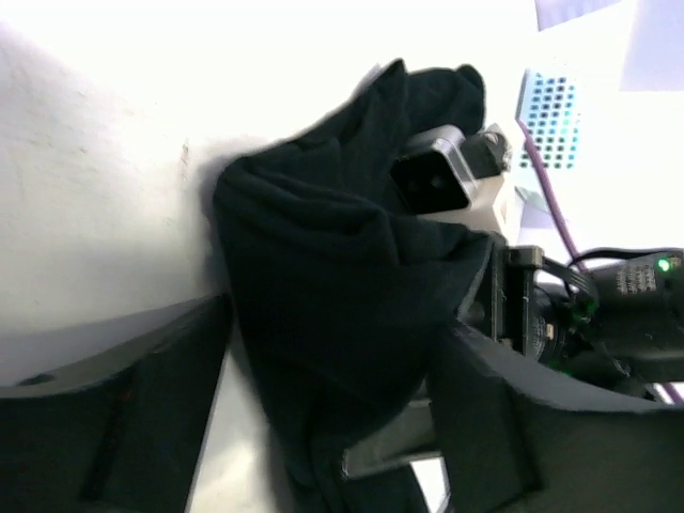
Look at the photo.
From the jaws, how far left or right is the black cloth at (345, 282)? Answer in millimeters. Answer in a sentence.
I'd say 8 millimetres to the right.

